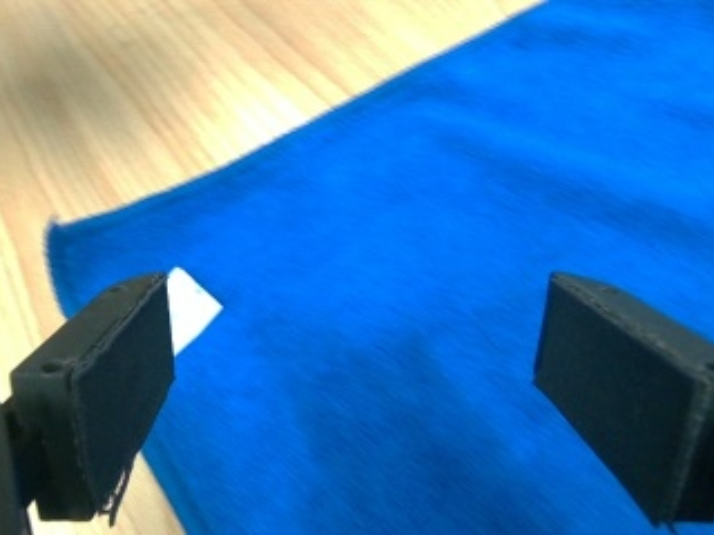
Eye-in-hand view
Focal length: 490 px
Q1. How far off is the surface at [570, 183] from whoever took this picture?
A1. 18.1 centimeters

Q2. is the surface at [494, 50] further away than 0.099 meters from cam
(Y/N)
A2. Y

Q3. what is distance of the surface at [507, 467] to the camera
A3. 13.5 centimeters

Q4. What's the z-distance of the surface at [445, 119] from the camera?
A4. 19.7 centimeters

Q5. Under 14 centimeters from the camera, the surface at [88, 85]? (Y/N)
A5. N

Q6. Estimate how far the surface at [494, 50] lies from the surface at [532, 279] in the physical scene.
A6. 11.4 centimeters

